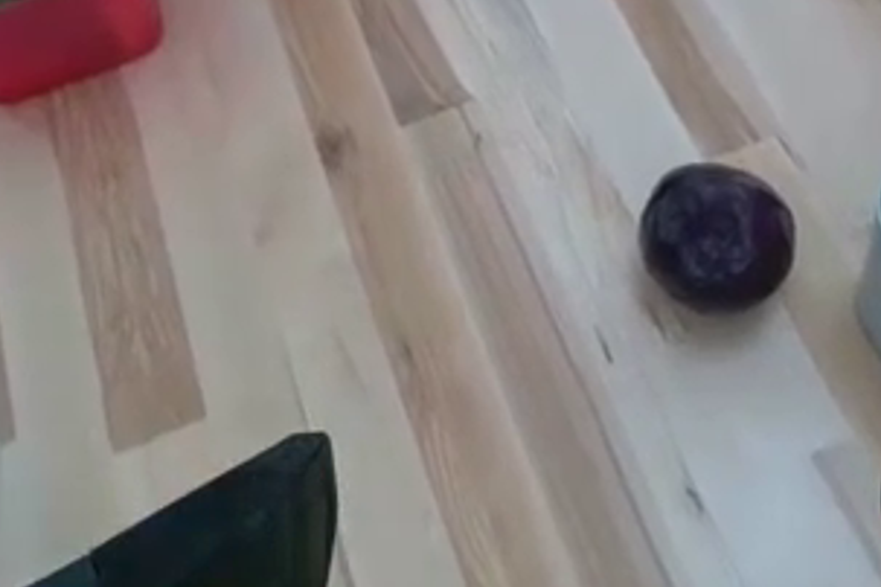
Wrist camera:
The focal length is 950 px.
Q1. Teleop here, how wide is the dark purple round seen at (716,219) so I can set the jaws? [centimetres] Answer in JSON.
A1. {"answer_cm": 6.5}

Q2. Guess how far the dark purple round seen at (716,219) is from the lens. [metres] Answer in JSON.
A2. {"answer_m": 0.386}

